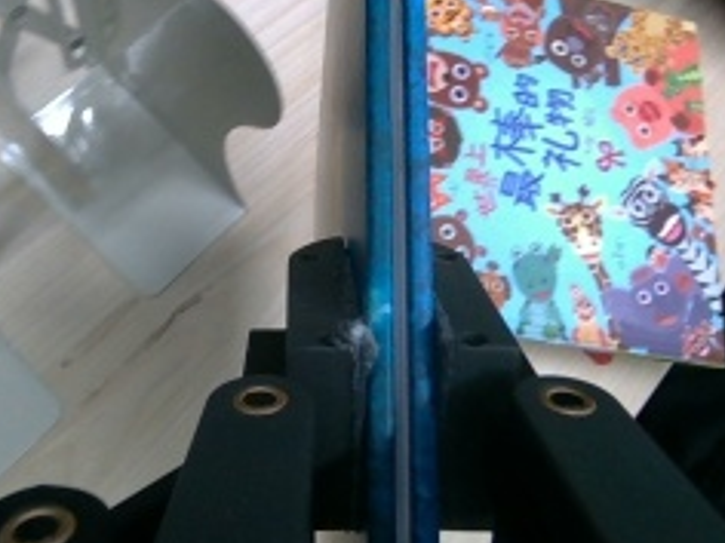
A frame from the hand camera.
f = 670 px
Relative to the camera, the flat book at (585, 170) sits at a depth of 18 inches.
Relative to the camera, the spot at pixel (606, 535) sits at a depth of 2 inches.
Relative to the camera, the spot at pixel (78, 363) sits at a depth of 15 inches.
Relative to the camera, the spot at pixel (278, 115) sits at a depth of 12 inches.
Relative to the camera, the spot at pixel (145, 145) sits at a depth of 16 inches.
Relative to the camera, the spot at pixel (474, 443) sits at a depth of 3 inches.
